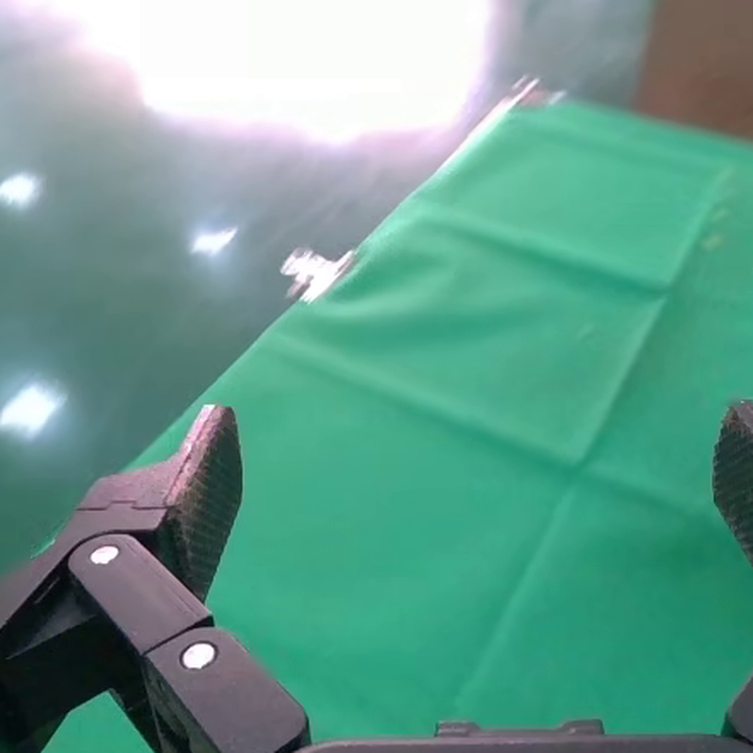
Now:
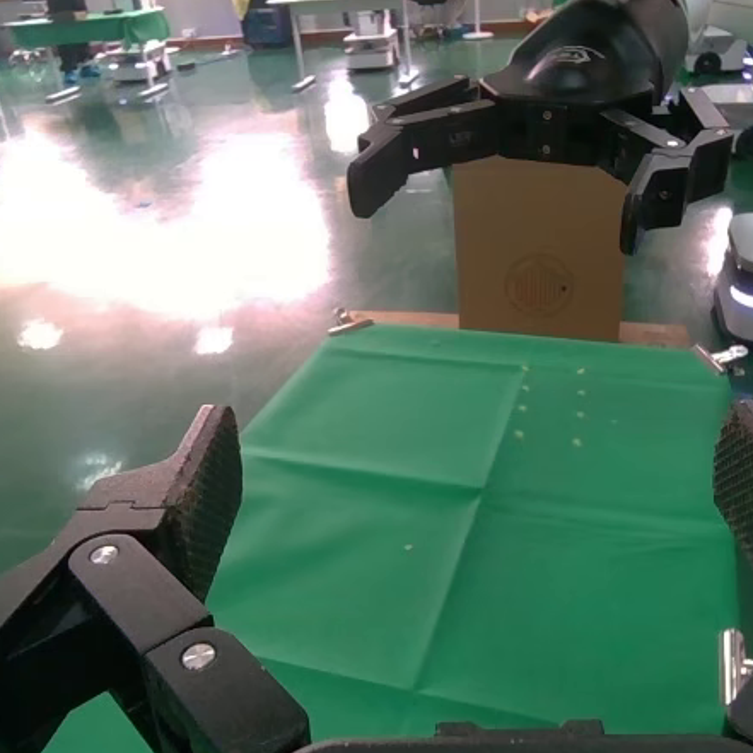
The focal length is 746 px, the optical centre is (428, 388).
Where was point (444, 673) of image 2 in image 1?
[613, 458]
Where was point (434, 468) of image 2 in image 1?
[617, 260]
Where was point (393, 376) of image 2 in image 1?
[580, 158]
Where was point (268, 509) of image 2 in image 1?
[441, 269]
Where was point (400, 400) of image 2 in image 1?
[585, 184]
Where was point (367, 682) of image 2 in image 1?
[534, 450]
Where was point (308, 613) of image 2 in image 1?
[477, 376]
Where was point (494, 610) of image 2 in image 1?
[669, 409]
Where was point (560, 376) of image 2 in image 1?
out of view
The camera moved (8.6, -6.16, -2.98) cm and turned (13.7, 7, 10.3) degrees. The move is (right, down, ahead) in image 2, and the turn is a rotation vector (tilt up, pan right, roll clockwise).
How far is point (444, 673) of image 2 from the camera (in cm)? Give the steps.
In image 1: (613, 458)
Lens distortion: small
Without the rotation = (613, 458) rotated by (-13.7, -7, -10.3) degrees = (551, 613)
Parallax in x = 551 - 444 = 107 px
Pixels from centre = 551 - 428 = 123 px
Depth = (focal length × move right - pixels from centre × move ahead) / parallax = (746 × 8.6 - 123 × (-2.98)) / 107 = (6415.6 - (-366.54)) / 107 = 6782.14 / 107 = 63.4 cm
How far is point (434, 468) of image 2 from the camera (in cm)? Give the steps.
In image 1: (617, 260)
Lens distortion: small
Without the rotation = (617, 260) rotated by (-13.7, -7, -10.3) degrees = (511, 417)
Parallax in x = 511 - 434 = 77 px
Pixels from centre = 511 - 428 = 83 px
Depth = (focal length × move right - pixels from centre × move ahead) / parallax = (746 × 8.6 - 83 × (-2.98)) / 77 = (6415.6 - (-247.34)) / 77 = 6662.94 / 77 = 86.5 cm
